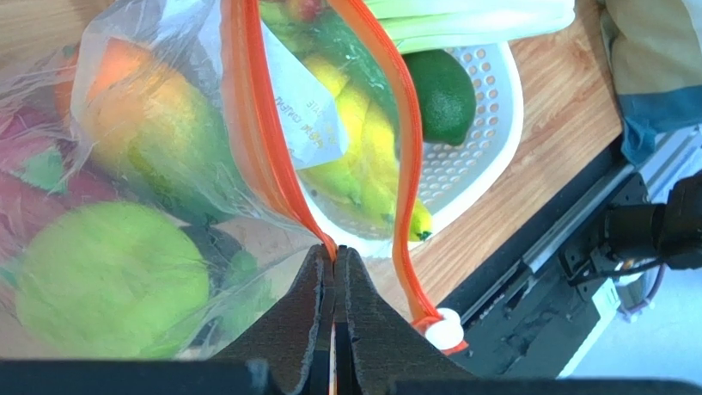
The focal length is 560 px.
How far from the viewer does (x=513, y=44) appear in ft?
1.973

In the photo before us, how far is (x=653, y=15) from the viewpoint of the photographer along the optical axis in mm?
632

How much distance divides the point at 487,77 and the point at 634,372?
0.435 meters

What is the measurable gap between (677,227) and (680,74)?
0.649 feet

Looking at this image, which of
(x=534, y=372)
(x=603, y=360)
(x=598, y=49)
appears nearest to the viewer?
(x=534, y=372)

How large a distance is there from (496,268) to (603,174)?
236mm

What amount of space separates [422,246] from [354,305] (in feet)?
1.313

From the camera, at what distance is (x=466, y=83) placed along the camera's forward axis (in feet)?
1.495

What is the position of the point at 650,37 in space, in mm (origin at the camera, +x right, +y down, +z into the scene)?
(345, -185, 647)

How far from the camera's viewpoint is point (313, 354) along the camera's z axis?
3.17 inches

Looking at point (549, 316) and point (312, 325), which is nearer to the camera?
point (312, 325)

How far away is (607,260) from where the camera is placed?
0.650 metres

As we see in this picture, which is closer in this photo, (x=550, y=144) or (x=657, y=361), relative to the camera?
(x=550, y=144)

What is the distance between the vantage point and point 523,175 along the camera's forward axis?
59.2cm

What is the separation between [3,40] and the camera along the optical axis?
12.59 inches

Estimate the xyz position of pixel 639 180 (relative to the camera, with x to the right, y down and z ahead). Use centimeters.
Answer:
(36.8, -2.2, 71.7)

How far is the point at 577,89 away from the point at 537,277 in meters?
0.237

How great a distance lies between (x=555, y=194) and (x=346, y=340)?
1.917 ft

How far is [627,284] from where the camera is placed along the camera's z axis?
67.8 centimetres

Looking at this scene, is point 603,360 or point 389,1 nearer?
point 389,1

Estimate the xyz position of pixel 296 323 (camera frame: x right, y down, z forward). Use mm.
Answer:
(-9, 21, 94)

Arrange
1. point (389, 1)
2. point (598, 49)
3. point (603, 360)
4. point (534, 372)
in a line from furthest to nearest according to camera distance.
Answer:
point (598, 49) → point (603, 360) → point (534, 372) → point (389, 1)

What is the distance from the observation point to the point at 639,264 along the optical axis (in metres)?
0.653
